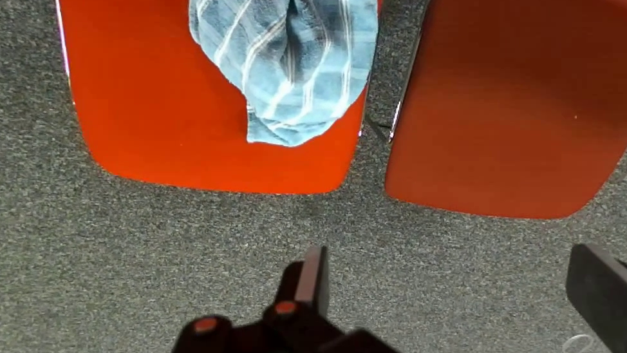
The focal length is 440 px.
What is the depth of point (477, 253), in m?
1.528
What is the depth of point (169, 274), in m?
1.431
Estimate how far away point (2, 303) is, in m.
1.421
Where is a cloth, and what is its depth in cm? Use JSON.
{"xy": [288, 66], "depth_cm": 57.2}
